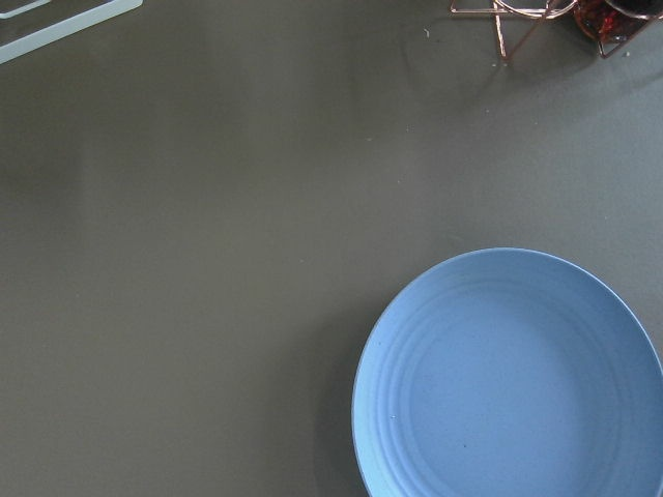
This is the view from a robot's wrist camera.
Question: Check whether the distance from the camera to point (x=157, y=273) is below 440 millimetres. Return JSON.
Answer: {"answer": true}

Question: I want to know how far point (x=411, y=109) is from the camera. Answer in mm. Return JSON.
Answer: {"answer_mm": 380}

Question: Report the depth value at point (x=288, y=357). Answer in mm. Return JSON.
Answer: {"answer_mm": 342}

Question: How much distance separates the camera from point (x=386, y=421) in mm? Return JSON.
Answer: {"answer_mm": 336}

Question: i need the depth for point (x=152, y=330)
Answer in mm. Return JSON.
Answer: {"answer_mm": 334}

